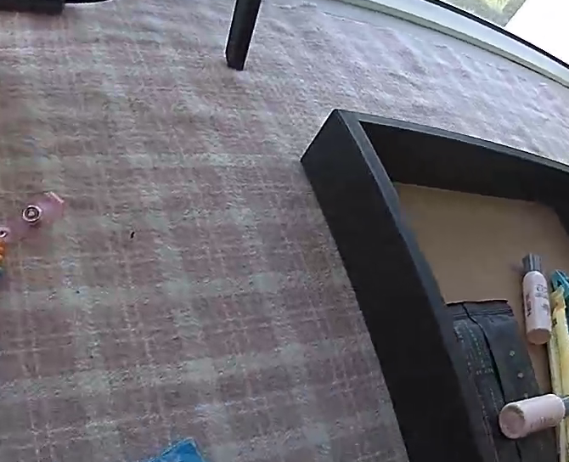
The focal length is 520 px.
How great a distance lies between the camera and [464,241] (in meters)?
0.361

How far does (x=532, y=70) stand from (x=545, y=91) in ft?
0.150

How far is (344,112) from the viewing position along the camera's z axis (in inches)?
11.57

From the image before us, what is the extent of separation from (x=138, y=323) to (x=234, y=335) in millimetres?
45

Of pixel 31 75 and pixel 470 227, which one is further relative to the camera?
pixel 470 227

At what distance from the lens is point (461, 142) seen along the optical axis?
34.9 centimetres

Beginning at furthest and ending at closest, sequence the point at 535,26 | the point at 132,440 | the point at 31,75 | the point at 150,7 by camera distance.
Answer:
the point at 535,26 → the point at 150,7 → the point at 31,75 → the point at 132,440

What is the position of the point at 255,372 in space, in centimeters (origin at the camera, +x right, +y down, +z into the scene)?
(-1.3, 6.3, 22.9)

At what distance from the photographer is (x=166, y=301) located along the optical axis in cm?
22.9

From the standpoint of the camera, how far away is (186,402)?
20.6cm

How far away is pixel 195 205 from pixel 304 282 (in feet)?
0.226

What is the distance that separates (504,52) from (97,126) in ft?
2.013

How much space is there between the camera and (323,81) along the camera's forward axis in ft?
1.303

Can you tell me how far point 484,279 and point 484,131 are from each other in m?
0.204

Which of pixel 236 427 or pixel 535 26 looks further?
pixel 535 26

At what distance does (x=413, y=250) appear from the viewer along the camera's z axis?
25.1 cm

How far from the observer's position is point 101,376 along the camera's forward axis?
0.195 metres

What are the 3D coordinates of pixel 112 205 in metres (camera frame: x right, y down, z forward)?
(-0.083, -0.014, 0.245)

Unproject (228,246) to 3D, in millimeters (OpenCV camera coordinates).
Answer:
(-28, 8, 262)

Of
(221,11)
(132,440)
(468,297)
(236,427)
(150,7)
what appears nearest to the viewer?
(132,440)

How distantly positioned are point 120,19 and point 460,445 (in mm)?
338

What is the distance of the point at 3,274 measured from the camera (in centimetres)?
19.9

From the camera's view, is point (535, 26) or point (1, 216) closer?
point (1, 216)
